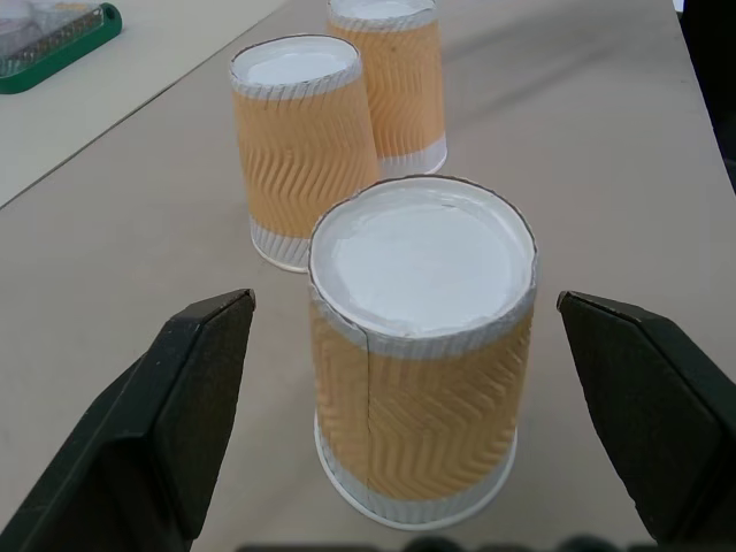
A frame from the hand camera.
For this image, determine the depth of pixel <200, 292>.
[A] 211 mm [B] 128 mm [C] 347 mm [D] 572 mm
[A] 211 mm
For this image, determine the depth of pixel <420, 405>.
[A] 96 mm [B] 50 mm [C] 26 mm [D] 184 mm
[A] 96 mm
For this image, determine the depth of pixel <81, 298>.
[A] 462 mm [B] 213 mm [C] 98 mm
[B] 213 mm
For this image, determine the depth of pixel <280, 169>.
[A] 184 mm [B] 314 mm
[A] 184 mm
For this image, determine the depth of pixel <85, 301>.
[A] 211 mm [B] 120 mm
[A] 211 mm
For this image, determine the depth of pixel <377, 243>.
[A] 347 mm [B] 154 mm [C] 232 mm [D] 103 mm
[D] 103 mm
